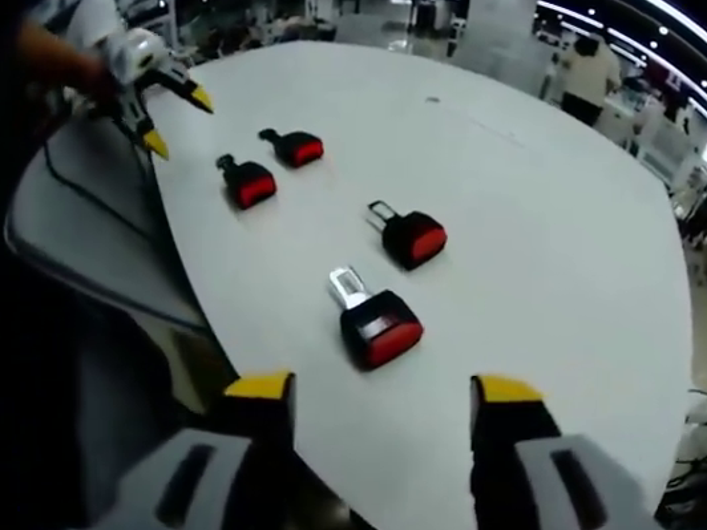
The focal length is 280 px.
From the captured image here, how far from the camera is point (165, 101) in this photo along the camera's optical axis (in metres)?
0.718

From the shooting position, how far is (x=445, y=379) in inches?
7.71

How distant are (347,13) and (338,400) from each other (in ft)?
8.831

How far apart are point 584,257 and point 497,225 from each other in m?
0.134

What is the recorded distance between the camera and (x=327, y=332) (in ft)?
0.726

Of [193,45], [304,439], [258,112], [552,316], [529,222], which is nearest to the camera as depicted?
[304,439]

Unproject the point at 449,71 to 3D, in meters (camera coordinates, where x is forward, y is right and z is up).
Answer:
(0.890, 0.380, 0.784)

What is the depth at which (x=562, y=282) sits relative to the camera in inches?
9.85

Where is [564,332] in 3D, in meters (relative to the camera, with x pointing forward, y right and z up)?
(0.213, 0.204, -0.069)

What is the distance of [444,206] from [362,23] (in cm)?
234.3

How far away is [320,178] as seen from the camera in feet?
1.156

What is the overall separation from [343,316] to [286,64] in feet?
3.719

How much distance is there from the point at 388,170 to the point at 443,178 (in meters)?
0.076

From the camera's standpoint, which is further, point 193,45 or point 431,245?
point 193,45

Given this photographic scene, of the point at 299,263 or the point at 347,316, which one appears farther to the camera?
the point at 299,263

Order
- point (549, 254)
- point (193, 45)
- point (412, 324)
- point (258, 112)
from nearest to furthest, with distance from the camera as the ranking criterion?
point (412, 324) → point (549, 254) → point (258, 112) → point (193, 45)

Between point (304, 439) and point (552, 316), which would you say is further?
point (552, 316)

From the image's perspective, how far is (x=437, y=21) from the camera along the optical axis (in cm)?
281.6

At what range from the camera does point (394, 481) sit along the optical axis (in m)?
0.148

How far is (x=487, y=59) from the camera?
2.138 meters

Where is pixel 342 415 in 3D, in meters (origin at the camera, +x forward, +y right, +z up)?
(0.180, -0.009, -0.107)

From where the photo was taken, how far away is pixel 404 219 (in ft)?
0.873

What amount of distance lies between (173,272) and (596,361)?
1.502 feet
